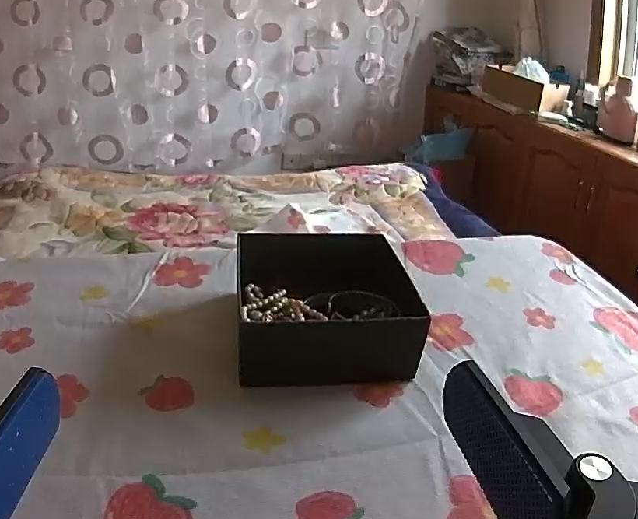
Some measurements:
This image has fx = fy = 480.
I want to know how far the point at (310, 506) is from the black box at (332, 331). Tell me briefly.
11.2 cm or so.
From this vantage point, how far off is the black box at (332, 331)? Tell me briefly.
30.4 cm.
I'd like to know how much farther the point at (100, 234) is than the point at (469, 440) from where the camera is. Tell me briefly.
Approximately 95.6 cm.
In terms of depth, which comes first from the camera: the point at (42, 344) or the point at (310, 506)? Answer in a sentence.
The point at (310, 506) is nearer the lens.
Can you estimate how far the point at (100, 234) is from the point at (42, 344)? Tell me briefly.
Best guess: 80.3 cm.
